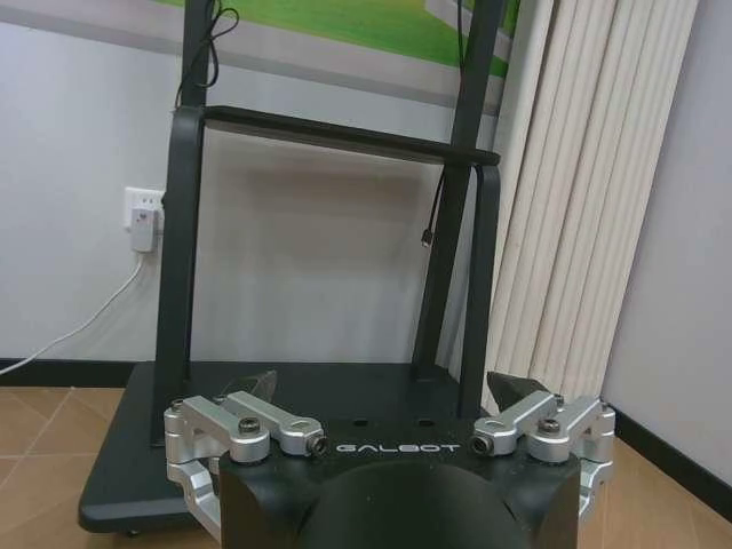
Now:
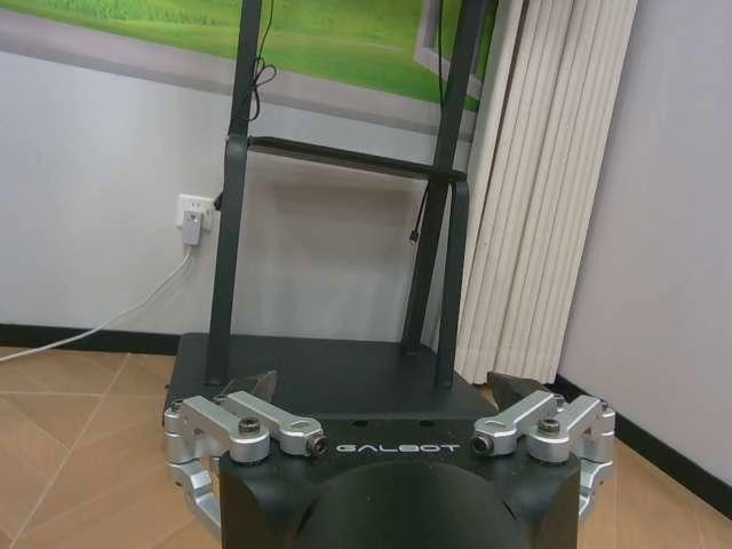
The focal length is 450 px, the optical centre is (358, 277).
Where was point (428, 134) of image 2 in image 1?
[444, 106]
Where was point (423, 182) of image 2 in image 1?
[438, 167]
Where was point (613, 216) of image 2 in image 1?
[678, 206]
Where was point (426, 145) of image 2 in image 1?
[441, 120]
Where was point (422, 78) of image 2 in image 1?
[436, 33]
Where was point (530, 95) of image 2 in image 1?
[576, 51]
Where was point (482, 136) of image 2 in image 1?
[513, 108]
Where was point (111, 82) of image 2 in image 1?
[22, 39]
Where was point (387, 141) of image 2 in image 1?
[390, 115]
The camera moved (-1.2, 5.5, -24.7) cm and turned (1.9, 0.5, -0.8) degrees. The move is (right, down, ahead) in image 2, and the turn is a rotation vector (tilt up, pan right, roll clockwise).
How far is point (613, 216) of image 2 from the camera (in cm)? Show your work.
Match in image 1: (678, 206)
Lens distortion: small
With the camera's turn undone = (678, 206) rotated by (-1.9, -0.5, 0.8) degrees = (672, 226)
Shift in x = 672 - 613 = 59 px
Pixels from centre = 672 - 358 = 314 px
Depth = (focal length * move right - pixels from centre * move ahead) / shift = (450 * (-1.2) - 314 * (-24.7)) / 59 = (-540 - (-7755.8)) / 59 = 7215.8 / 59 = 122.3 cm
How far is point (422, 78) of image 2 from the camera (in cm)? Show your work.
Match in image 1: (436, 33)
Lens distortion: small
With the camera's turn undone = (436, 33) rotated by (-1.9, -0.5, 0.8) degrees = (434, 53)
Shift in y = 53 - 78 = -25 px
Pixels from centre = 53 - 277 = -224 px
Depth = (focal length * move down - pixels from centre * move ahead) / shift = (450 * 5.5 - (-224) * (-24.7)) / (-25) = (2475 - 5532.8) / (-25) = -3057.8 / (-25) = 122.3 cm
